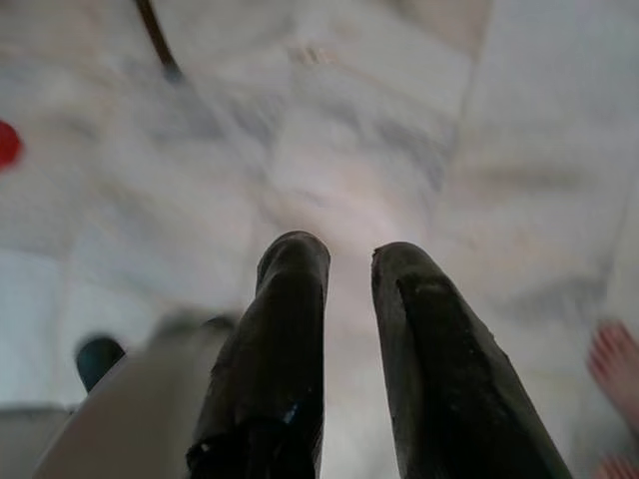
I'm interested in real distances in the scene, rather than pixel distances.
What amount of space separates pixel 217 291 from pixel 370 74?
1.475ft

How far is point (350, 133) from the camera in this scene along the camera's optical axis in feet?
2.241

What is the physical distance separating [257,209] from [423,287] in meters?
0.605

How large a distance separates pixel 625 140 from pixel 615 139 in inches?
0.94

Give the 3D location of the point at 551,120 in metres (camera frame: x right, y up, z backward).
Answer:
(0.453, 0.221, -0.766)

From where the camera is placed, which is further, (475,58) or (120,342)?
(475,58)

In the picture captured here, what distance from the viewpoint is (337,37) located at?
692mm

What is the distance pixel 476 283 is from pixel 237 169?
45.0 cm

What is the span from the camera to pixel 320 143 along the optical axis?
0.678 meters

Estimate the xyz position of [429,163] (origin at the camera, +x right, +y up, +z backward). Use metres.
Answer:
(0.196, 0.124, -0.692)

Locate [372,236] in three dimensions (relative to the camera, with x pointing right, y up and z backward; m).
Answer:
(0.095, -0.001, -0.677)

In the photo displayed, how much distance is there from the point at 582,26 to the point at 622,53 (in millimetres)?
108

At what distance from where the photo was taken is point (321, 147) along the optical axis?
0.678m

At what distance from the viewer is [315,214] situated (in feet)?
2.199

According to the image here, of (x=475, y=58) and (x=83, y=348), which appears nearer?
(x=83, y=348)

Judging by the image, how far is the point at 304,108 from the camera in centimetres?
67.9

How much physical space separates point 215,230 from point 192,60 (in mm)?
286

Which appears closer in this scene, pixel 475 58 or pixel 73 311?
pixel 73 311

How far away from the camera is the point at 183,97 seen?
26.08 inches

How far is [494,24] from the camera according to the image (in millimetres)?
749

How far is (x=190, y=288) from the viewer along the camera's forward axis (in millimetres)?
643
